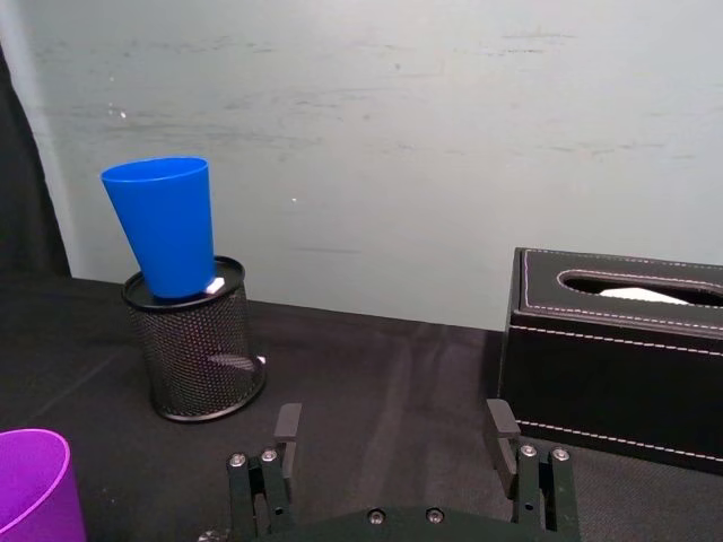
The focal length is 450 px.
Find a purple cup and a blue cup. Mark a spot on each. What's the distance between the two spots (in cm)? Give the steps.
Purple cup: pixel (59, 522), depth ≈ 16.5 cm
Blue cup: pixel (159, 194), depth ≈ 25.1 cm
Gap across the image ≈ 13.8 cm
Depth gap = 25.1 - 16.5 = 8.6 cm
Distance = √(gap across the image² + depth gap²) = √(13.8² + 8.6²) = 16.3 cm
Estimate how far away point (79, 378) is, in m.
0.374
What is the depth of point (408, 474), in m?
0.274
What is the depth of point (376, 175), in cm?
72.2
